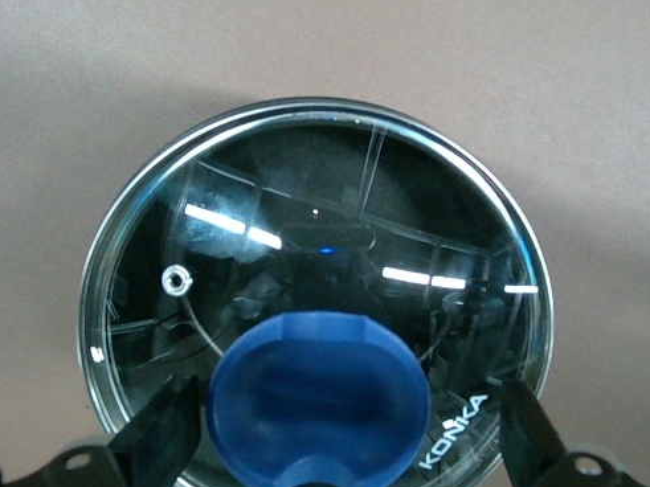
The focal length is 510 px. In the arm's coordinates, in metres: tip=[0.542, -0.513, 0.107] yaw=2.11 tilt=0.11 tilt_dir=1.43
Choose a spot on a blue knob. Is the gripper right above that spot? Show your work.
Blue knob: at (318, 402)
Where the gripper would land: (350, 408)
Offset right in the picture ~ -0.009 m
Offset up in the picture ~ 0.011 m
Picture right, in the arm's axes = (cos(yaw), sin(yaw)) = (cos(2.11), sin(2.11)) = (-0.513, 0.858)
Picture up, in the arm's axes = (-sin(yaw), cos(yaw)) = (-0.858, -0.513)
Move = offset right * picture right + offset up * picture up = -0.009 * (-0.513, 0.858) + 0.011 * (-0.858, -0.513) = (-0.005, -0.013) m
Goal = tip + move = (0.542, -0.513) + (-0.005, -0.013) = (0.537, -0.526) m
Length of the move = sqrt((-0.005)**2 + (-0.013)**2) = 0.014 m
Lined up (within 0.02 m)? 0.014 < 0.02, so yes
